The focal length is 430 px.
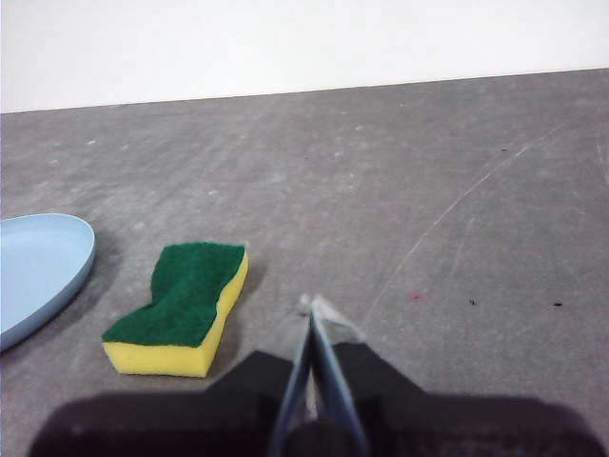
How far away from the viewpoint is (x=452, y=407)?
0.184ft

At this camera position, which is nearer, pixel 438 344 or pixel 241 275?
pixel 438 344

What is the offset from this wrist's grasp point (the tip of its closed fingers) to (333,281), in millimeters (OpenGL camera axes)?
(16, -12, -207)

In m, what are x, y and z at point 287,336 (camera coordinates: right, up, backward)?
(-0.006, -0.026, -0.104)

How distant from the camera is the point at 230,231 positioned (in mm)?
408

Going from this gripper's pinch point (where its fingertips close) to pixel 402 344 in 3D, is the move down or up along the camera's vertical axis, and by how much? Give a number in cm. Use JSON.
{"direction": "down", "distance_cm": 4.4}

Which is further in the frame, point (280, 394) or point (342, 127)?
point (342, 127)

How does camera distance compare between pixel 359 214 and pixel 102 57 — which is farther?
pixel 102 57

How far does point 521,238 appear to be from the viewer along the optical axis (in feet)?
1.125

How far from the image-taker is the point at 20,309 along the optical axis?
0.342m

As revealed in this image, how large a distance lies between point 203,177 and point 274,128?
0.538ft

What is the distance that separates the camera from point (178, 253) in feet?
1.071

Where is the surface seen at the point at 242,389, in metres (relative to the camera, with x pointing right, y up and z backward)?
(-0.013, -0.030, -0.080)

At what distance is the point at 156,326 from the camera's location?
271mm

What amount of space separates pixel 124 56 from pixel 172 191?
18.19 inches

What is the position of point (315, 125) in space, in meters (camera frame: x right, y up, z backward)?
(0.005, 0.149, -0.626)

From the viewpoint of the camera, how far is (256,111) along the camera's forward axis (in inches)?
28.01

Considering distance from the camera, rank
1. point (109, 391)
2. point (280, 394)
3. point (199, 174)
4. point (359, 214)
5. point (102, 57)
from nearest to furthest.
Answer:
point (280, 394), point (109, 391), point (359, 214), point (199, 174), point (102, 57)

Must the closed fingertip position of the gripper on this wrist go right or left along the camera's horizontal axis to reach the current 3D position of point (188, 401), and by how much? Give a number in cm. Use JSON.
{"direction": "left", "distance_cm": 1.7}

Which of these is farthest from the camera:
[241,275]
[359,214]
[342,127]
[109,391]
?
[342,127]

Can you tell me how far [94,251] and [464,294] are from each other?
0.328 metres

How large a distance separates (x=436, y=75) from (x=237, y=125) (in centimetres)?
34.2

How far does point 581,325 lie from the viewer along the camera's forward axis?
26.6cm

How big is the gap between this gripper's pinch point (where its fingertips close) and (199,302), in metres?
0.182

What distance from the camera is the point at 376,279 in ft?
1.065

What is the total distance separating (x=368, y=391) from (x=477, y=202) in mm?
350

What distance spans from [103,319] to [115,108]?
64.0cm
